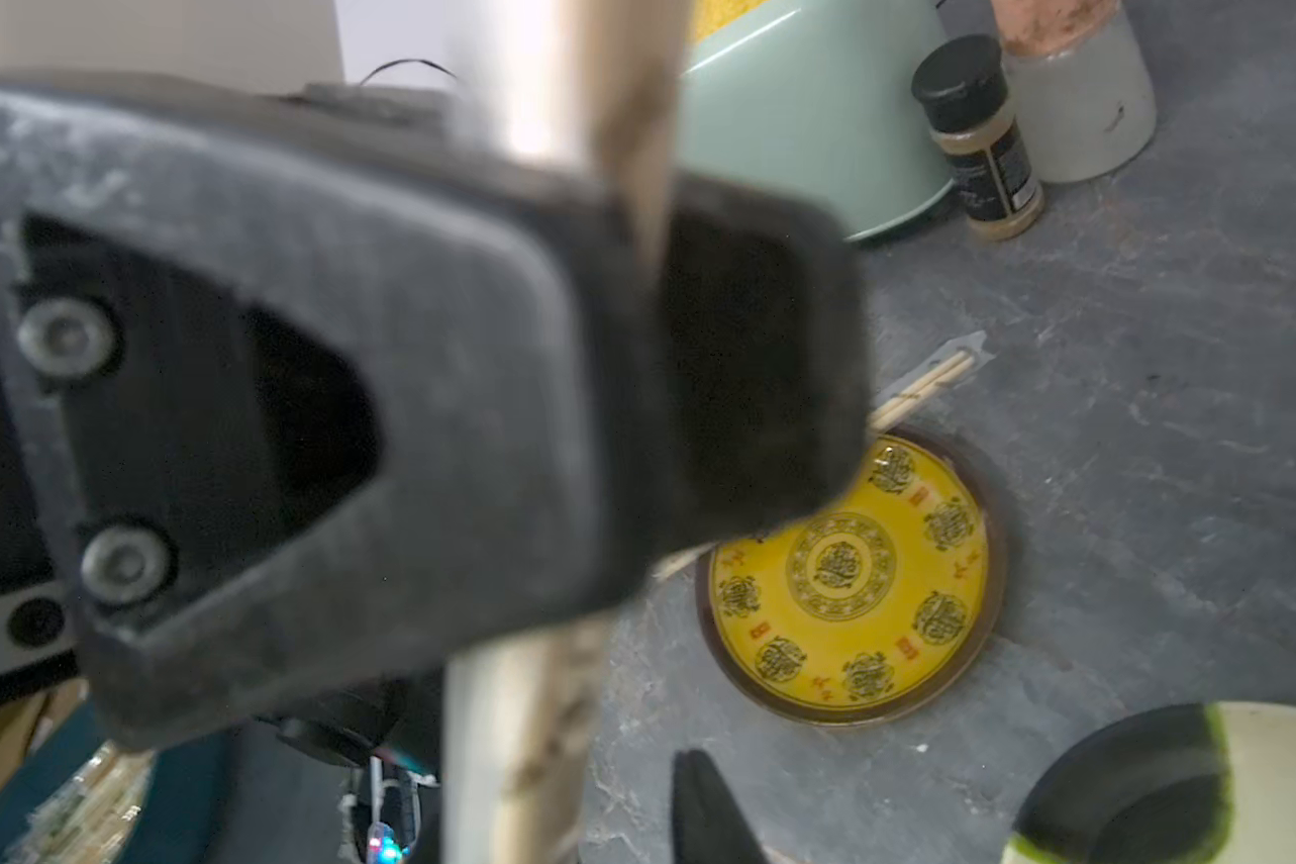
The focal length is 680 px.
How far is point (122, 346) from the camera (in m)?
0.063
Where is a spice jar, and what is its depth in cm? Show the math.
Position in the image: (962, 91)
Edge pixels: (947, 42), (1006, 237)
Apparent span = sqrt((1006 - 947)^2 + (237 - 42)^2) = 204 px
Physical span ≈ 10.9 cm
Depth = focal length * physical span / apparent span = 680 * 10.9 / 204 = 36.3 cm
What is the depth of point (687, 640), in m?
0.379
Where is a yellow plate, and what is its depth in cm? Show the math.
Position in the image: (848, 605)
Edge pixels: (735, 681), (987, 511)
Apparent span = sqrt((987 - 735)^2 + (681 - 511)^2) = 304 px
Physical span ≈ 13.7 cm
Depth = focal length * physical span / apparent span = 680 * 13.7 / 304 = 30.6 cm
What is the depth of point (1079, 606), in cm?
27.4
